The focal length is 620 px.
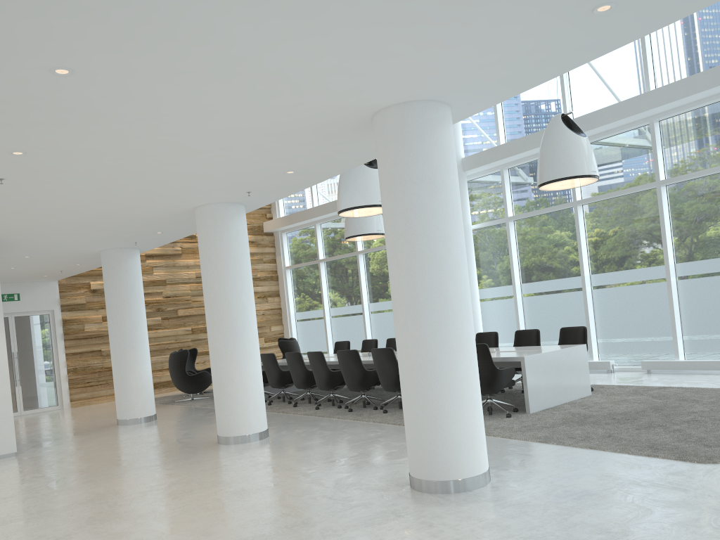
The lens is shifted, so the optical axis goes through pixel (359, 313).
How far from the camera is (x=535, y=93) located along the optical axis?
40.5 feet

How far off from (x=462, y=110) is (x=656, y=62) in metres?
7.02

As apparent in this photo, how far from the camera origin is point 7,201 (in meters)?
6.78

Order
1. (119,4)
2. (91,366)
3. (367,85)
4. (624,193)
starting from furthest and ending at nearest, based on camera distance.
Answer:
(91,366)
(624,193)
(367,85)
(119,4)

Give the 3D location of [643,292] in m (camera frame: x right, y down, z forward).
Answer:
(4.96, -0.36, 10.91)

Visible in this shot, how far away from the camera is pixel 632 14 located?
3.78 m

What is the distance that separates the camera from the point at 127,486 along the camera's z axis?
247 inches

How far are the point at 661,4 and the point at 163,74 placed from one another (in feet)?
10.0

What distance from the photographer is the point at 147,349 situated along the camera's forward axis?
439 inches

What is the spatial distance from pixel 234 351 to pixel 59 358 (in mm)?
8984

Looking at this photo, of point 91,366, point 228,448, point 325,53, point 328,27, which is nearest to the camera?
point 328,27

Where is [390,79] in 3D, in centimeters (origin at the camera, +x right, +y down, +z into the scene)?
(22, -166, 441)

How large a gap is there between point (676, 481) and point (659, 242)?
7055 millimetres

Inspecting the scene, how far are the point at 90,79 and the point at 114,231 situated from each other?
5758mm

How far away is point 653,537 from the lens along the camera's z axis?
142 inches

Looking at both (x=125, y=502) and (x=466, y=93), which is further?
(x=125, y=502)

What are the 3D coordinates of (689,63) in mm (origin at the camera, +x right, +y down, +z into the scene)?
(5284, -4003, 10002)

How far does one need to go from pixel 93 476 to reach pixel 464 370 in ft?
14.7

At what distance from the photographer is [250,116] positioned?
16.0 feet

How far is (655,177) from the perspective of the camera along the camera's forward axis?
1042 centimetres

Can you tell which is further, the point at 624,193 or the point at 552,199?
the point at 552,199

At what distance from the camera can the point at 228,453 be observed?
7441 millimetres
